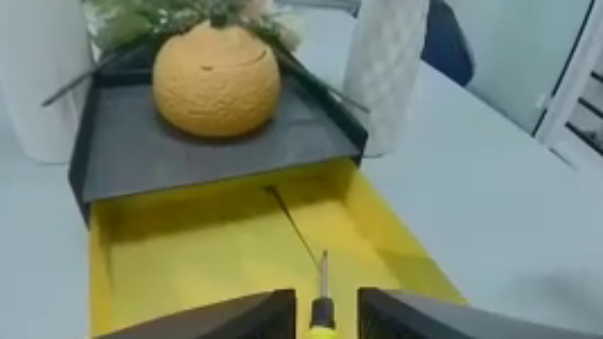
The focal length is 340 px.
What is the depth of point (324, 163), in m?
0.251
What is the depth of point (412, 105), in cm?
49.3
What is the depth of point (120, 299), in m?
0.182
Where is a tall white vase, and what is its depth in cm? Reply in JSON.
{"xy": [385, 55], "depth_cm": 29.9}
